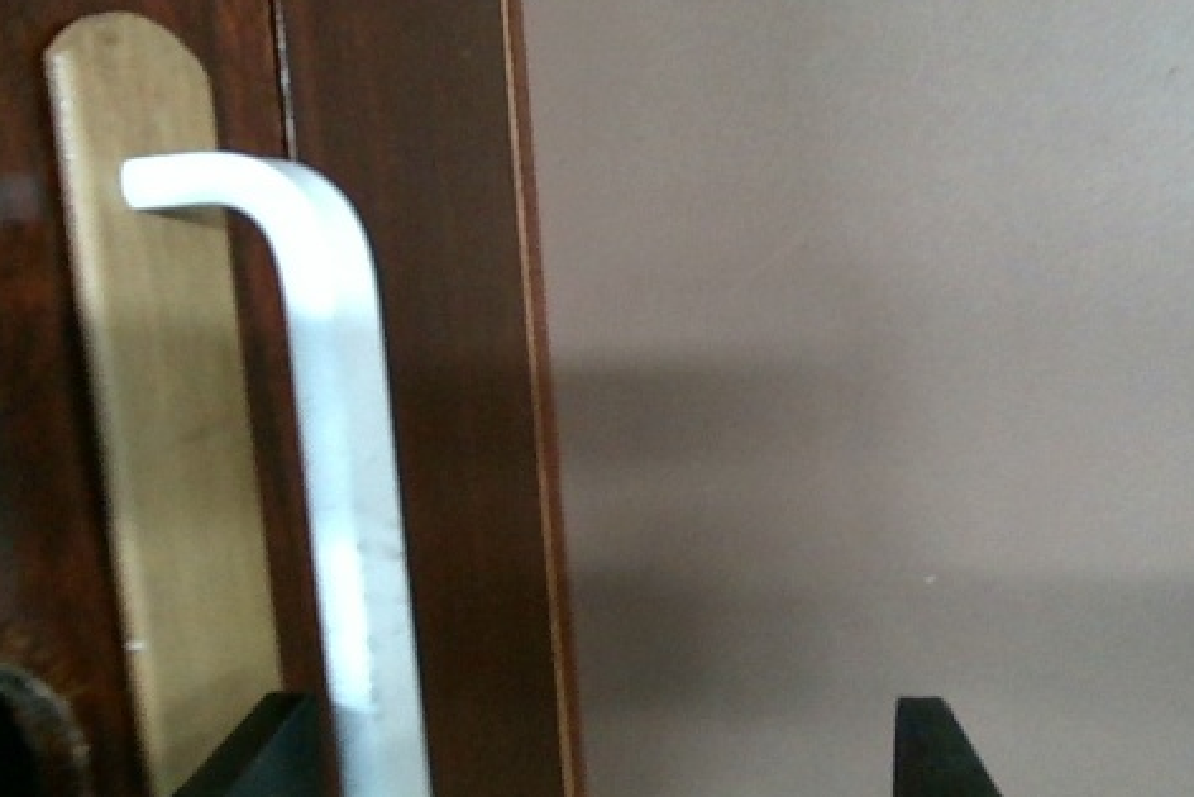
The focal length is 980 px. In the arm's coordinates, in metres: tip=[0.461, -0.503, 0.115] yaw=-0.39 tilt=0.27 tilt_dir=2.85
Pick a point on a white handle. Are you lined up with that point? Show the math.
White handle: at (314, 231)
Spot straight below the gripper: (750, 544)
Offset right in the picture ≈ -0.028 m
Offset up in the picture ≈ 0.086 m
Picture right, in the arm's axes = (cos(yaw), sin(yaw)) = (cos(-0.39), sin(-0.39)) = (0.925, -0.380)
Picture up, in the arm's axes = (-sin(yaw), cos(yaw)) = (0.380, 0.925)
Move = offset right × picture right + offset up × picture up = -0.028 × (0.925, -0.380) + 0.086 × (0.380, 0.925) = (0.007, 0.090) m
Target = tip + move = (0.461, -0.503) + (0.007, 0.090) = (0.468, -0.413) m
Distance to move = √(0.007² + 0.090²) = 0.090 m
Lined up (within 0.02 m)? 0.090 ≥ 0.02, so no
